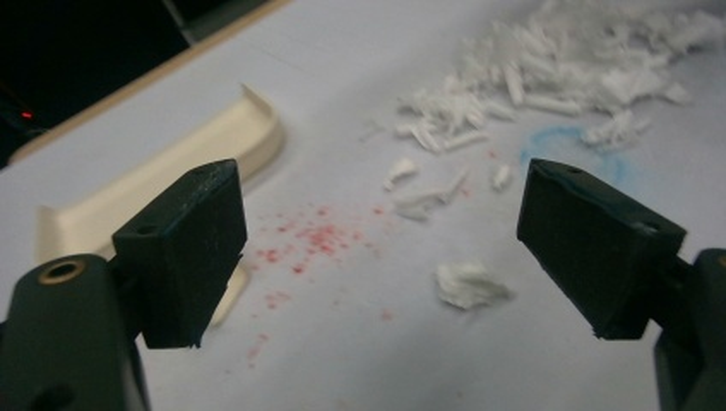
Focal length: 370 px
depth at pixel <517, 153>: 0.195 meters
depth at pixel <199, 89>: 0.353 meters
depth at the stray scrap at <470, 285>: 0.157 meters
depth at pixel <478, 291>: 0.153 meters
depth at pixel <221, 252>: 0.094 meters
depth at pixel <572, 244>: 0.070 meters
